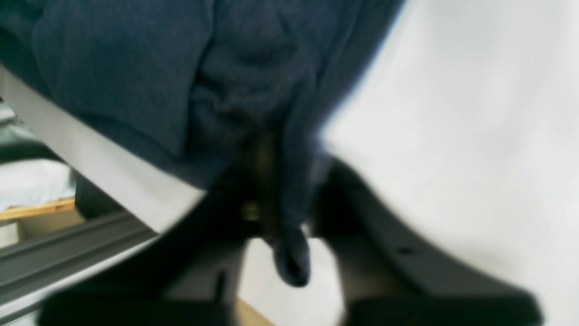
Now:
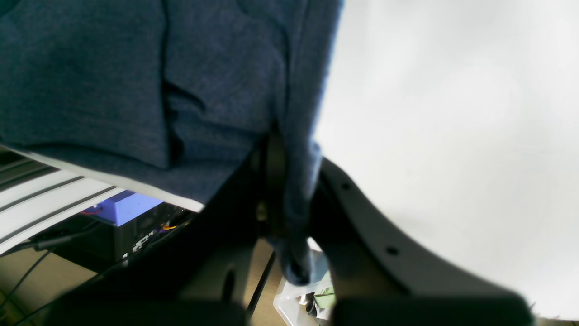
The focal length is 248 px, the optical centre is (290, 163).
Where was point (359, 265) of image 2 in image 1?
on the gripper
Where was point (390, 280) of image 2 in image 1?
on the gripper
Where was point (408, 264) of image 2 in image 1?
on the gripper
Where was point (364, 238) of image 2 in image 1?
on the gripper
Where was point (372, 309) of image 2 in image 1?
on the gripper
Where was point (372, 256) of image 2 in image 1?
on the gripper
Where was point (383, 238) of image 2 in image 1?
on the gripper
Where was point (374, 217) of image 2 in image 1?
on the gripper
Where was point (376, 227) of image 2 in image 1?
on the gripper
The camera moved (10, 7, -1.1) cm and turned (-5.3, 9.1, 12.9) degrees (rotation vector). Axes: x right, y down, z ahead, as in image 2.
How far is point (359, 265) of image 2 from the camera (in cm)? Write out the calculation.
In image 1: it moves with the camera, so can't triangulate
Depth ~ 6.4 cm
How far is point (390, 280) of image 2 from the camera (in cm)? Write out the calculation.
In image 1: it moves with the camera, so can't triangulate
Depth ~ 5.1 cm
